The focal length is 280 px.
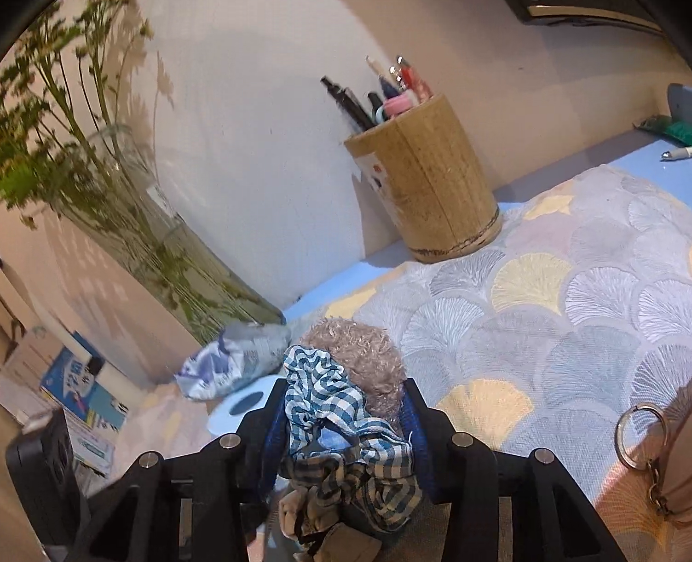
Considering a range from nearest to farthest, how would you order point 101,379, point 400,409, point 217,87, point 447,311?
1. point 400,409
2. point 447,311
3. point 217,87
4. point 101,379

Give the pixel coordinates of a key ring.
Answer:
[638, 438]

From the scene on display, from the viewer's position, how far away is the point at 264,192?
273mm

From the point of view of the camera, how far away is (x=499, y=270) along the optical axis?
164 millimetres

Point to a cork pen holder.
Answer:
(426,180)

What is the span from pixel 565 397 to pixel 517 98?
28.7 centimetres

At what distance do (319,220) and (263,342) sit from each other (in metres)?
0.142

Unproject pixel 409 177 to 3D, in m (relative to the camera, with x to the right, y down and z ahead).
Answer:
(0.043, -0.072, 0.182)

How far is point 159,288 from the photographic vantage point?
25.0 cm

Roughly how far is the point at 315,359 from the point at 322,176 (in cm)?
21.0

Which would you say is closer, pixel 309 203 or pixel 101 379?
pixel 309 203

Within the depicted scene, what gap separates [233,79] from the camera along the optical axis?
0.681 feet

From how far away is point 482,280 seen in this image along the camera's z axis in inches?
6.58

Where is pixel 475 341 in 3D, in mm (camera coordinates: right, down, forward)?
(71, 32, 141)

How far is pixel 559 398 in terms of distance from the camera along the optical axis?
9.0 centimetres

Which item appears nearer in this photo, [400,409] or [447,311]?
[400,409]

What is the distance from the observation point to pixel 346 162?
261mm

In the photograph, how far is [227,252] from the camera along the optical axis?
12.00 inches

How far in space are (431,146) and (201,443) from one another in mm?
309
